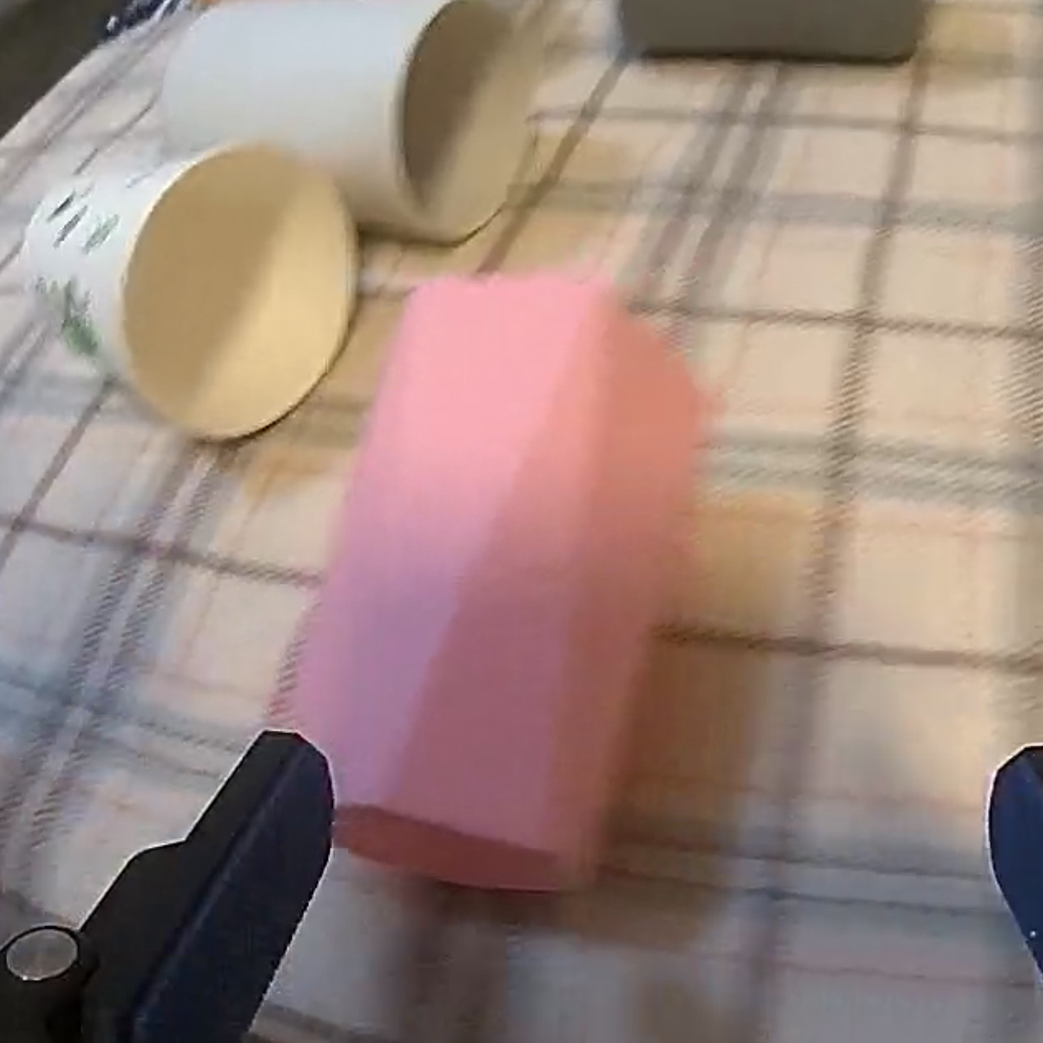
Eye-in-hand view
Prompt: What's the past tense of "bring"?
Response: Brought.

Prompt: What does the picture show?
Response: A pink faceted object and two tipped-over cups lie on a checked cloth, with a dark object behind them and gripper jaws in front.

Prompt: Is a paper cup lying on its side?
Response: Yes, it is.

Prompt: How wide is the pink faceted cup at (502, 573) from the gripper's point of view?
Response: 5.7cm.

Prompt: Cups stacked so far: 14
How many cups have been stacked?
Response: 14 cups have been stacked so far.

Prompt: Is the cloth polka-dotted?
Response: No, it's plaid.

